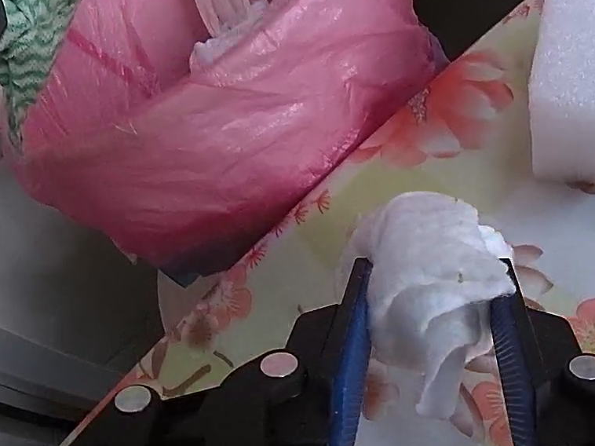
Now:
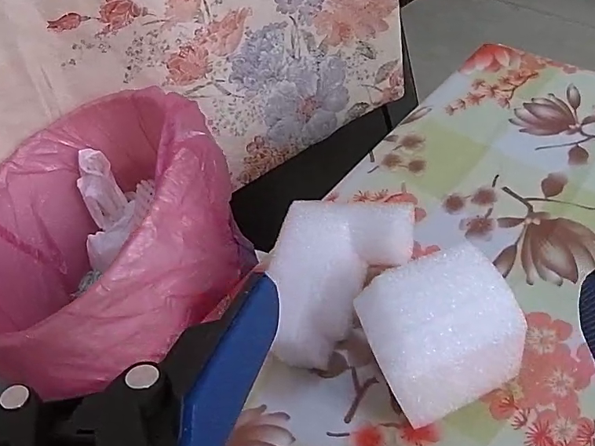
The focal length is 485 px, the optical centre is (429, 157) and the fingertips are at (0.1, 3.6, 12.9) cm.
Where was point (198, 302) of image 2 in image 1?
[381, 99]
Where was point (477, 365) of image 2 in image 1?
out of view
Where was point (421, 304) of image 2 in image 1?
out of view
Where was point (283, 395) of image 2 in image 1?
[530, 221]
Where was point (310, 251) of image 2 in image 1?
out of view
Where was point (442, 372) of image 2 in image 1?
out of view
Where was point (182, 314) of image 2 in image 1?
[358, 114]
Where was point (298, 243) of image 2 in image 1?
out of view
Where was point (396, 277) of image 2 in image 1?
out of view
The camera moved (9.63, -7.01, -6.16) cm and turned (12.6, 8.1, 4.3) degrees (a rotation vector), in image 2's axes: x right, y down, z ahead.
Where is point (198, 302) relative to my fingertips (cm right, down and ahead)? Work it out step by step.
Same point in image 1: (381, 99)
Lens distortion: too large to triangulate
Depth by eye: about 27.6 cm
Right of the camera: about -14.8 cm
Down from the camera: about 9.3 cm
From the fingertips = (right, down, depth) - fingertips = (-14.8, 9.3, 27.6) - (0.1, 3.6, 12.9) = (-14.9, 5.7, 14.7) cm
Between the fingers? no
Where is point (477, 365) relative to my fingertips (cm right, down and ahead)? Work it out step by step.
Same point in image 1: out of view, so can't triangulate
Depth by eye: about 18.6 cm
Right of the camera: about 2.0 cm
Down from the camera: about 8.6 cm
From the fingertips = (right, down, depth) - fingertips = (2.0, 8.6, 18.6) - (0.1, 3.6, 12.9) = (1.9, 5.0, 5.7) cm
Between the fingers? no
